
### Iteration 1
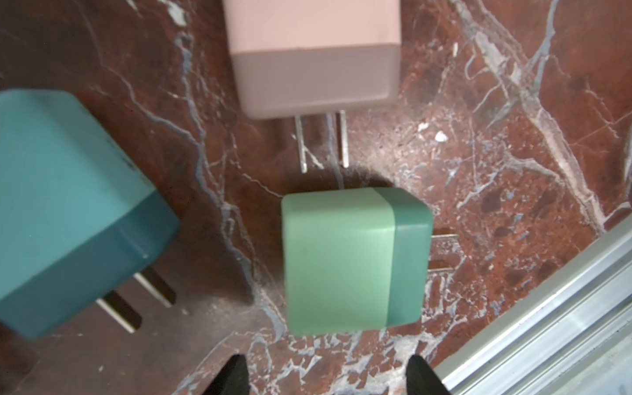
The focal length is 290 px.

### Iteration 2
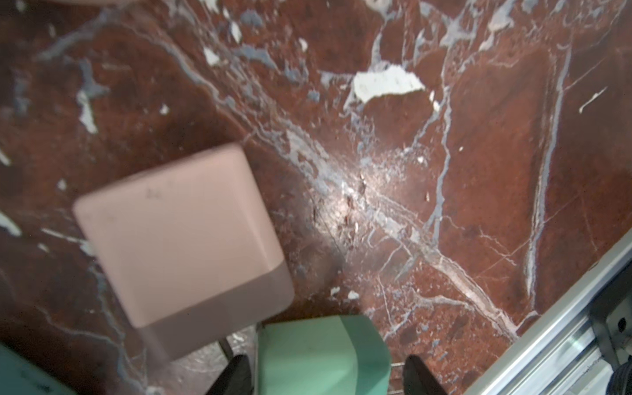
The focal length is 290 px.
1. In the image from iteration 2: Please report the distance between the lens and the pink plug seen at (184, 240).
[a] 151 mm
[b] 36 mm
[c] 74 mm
[c]
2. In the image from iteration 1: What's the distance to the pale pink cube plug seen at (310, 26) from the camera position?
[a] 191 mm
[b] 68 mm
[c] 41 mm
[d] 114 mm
[b]
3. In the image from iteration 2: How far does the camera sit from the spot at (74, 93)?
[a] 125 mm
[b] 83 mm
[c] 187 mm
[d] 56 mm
[b]
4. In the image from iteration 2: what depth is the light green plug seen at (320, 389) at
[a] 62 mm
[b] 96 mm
[b]
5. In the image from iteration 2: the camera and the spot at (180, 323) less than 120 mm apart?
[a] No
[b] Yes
[b]
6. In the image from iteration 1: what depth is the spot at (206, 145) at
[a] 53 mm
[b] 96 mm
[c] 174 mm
[b]
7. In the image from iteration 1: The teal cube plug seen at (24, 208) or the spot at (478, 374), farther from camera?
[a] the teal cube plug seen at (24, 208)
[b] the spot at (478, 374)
[b]
